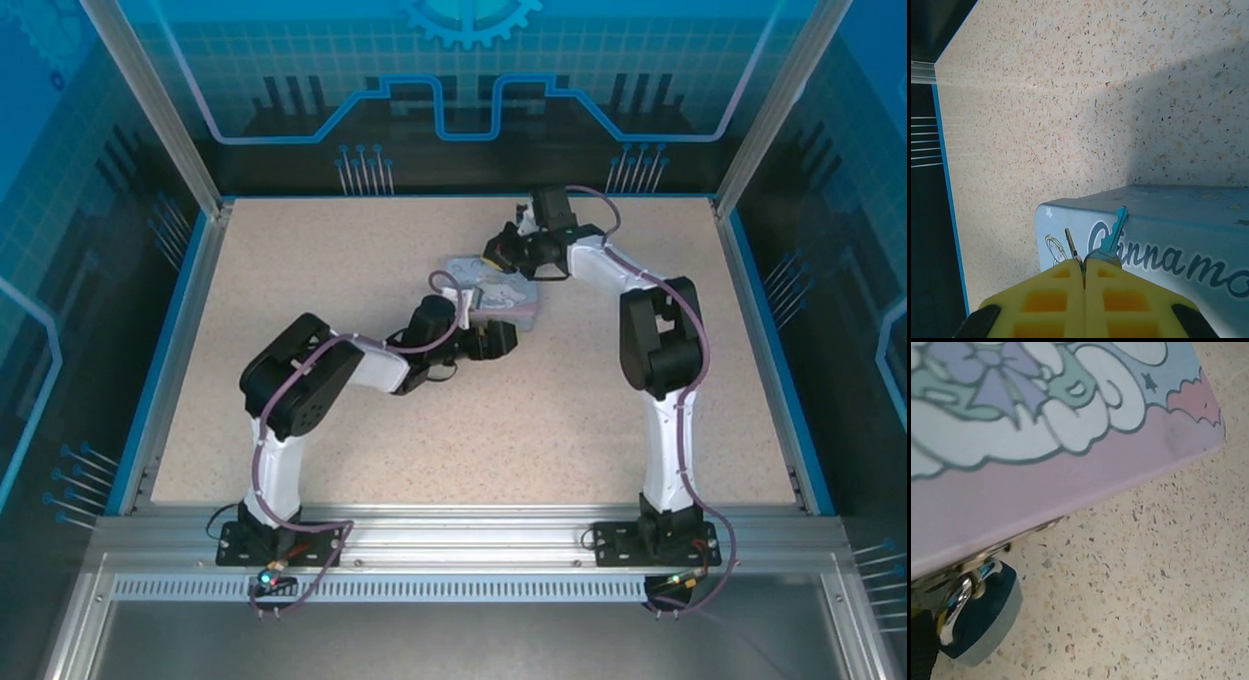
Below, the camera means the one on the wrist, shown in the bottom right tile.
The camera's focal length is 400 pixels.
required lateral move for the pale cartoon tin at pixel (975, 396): left
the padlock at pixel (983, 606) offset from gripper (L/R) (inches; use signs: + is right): -1
